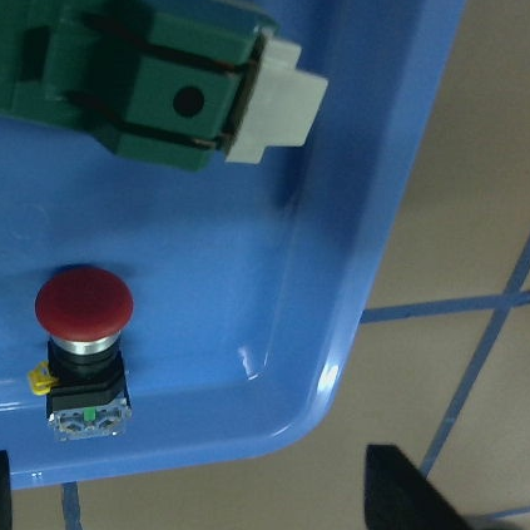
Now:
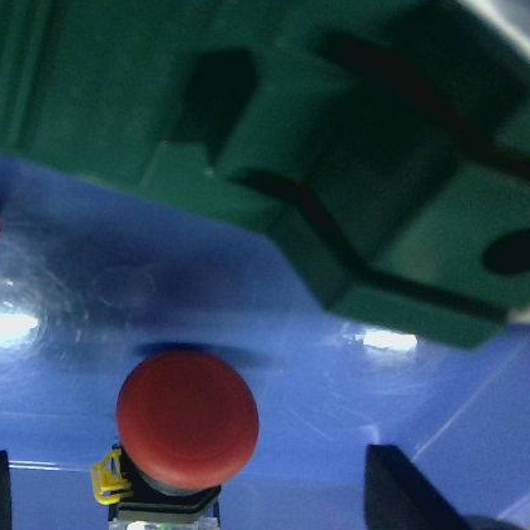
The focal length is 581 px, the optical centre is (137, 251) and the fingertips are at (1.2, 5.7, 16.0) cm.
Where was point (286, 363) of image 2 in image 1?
[151, 271]
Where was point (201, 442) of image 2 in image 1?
[93, 312]
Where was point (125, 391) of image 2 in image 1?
[39, 296]
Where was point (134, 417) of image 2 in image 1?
[46, 307]
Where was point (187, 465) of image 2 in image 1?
[86, 326]
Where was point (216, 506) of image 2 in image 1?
[125, 389]
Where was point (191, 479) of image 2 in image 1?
[91, 335]
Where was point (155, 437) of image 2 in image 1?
[62, 314]
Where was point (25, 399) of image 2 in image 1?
out of view
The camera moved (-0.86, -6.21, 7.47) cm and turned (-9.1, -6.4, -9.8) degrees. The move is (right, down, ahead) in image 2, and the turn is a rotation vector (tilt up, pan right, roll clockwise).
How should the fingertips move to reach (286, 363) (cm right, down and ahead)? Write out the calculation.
In image 1: (151, 271)
Lens distortion: small
With the camera's turn undone = (151, 271) rotated by (9.1, 6.4, 9.8) degrees = (221, 186)
Disparity in y = 186 - 363 = -177 px
Pixels from centre = 186 - 251 = -65 px
Depth = (focal length * move down - pixels from centre * move ahead) / disparity = (581 * (-6.21) - (-65) * 7.47) / (-177) = (-3608.01 - (-485.55)) / (-177) = -3122.46 / (-177) = 17.6 cm
Right of the camera = (x - centre x) * depth / focal length = (286 - 137) * 17.6 / 581 = 4.5 cm
Down from the camera = (y - centre y) * depth / focal length = (363 - 251) * 17.6 / 581 = 3.4 cm
Offset = (right, down, depth) - fingertips = (4.5, 3.4, 17.6) - (1.2, 5.7, 16.0) = (3.3, -2.3, 1.6) cm
Between the fingers? no
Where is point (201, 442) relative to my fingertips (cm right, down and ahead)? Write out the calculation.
In image 1: (93, 312)
Lens distortion: small
With the camera's turn undone = (93, 312) rotated by (9.1, 6.4, 9.8) degrees = (156, 217)
Disparity in y = 217 - 442 = -225 px
Pixels from centre = 217 - 251 = -34 px
Depth = (focal length * move down - pixels from centre * move ahead) / disparity = (581 * (-6.21) - (-34) * 7.47) / (-225) = (-3608.01 - (-253.98)) / (-225) = -3354.03 / (-225) = 14.9 cm
Right of the camera = (x - centre x) * depth / focal length = (201 - 137) * 14.9 / 581 = 1.6 cm
Down from the camera = (y - centre y) * depth / focal length = (442 - 251) * 14.9 / 581 = 4.9 cm
Offset = (right, down, depth) - fingertips = (1.6, 4.9, 14.9) - (1.2, 5.7, 16.0) = (0.4, -0.8, -1.1) cm
Between the fingers? yes
